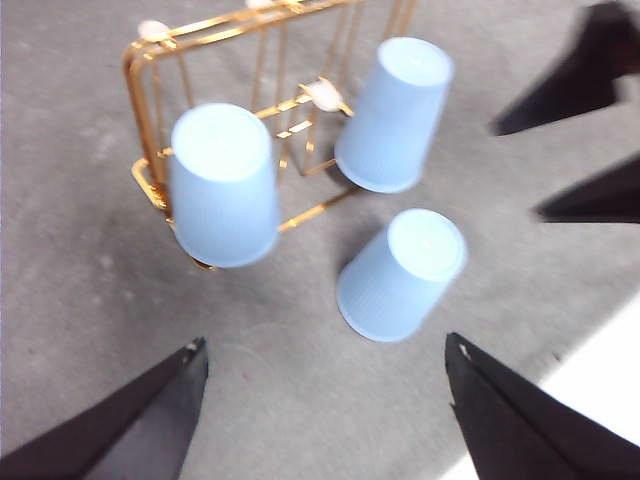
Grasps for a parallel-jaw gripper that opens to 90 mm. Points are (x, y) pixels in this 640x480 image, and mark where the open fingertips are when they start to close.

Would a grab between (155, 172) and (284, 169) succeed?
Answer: Yes

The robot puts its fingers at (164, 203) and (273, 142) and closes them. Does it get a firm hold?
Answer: Yes

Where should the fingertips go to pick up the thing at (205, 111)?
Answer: [[153, 178], [287, 180]]

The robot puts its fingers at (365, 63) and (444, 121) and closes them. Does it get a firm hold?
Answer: Yes

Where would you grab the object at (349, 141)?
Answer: [[352, 79], [448, 123]]

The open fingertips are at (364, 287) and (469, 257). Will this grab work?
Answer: Yes

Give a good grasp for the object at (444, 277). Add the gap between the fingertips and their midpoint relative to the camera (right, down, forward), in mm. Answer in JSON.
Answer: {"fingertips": [[365, 229], [453, 303]], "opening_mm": 79, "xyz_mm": [56, 17, 317]}

